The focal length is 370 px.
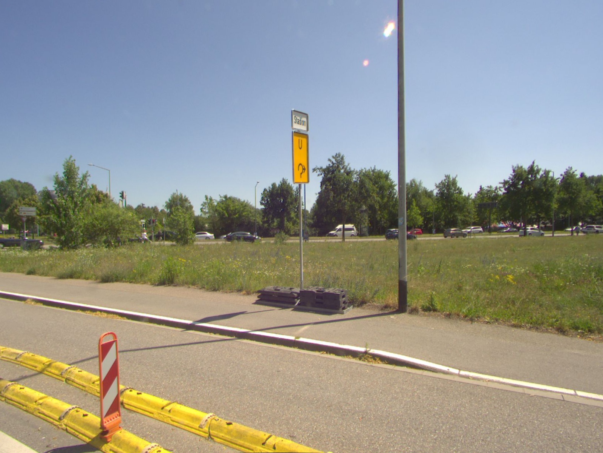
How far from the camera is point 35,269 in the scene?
12.5m

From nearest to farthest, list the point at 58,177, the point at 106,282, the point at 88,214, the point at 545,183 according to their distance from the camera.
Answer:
1. the point at 106,282
2. the point at 58,177
3. the point at 88,214
4. the point at 545,183

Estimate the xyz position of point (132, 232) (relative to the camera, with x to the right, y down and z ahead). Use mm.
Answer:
(-12508, 423, 26542)

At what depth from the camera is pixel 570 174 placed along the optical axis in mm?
60386

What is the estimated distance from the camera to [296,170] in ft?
22.6

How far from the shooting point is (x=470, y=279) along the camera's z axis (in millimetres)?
10101

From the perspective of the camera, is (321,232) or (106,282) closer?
(106,282)

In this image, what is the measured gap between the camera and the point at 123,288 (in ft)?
30.2

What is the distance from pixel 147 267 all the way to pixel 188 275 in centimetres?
154

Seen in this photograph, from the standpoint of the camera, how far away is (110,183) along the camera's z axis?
49.3 m

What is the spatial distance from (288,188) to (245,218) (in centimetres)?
995

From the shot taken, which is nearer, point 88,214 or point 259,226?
point 88,214

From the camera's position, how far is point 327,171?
153 feet

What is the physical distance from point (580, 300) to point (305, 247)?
80.6ft

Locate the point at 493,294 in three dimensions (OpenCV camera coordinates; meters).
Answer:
(3.81, 1.30, 7.61)

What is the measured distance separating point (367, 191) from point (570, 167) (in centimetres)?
3615

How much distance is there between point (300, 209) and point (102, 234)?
48432 millimetres

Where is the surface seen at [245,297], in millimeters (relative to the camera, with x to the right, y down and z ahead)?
(-1219, 1471, 7861)

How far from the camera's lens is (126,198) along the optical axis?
140ft

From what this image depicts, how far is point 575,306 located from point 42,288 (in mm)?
11879

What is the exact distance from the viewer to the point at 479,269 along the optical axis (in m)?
13.2

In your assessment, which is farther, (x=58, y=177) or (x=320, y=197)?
(x=320, y=197)

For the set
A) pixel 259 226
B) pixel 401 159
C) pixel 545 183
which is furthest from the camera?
pixel 259 226
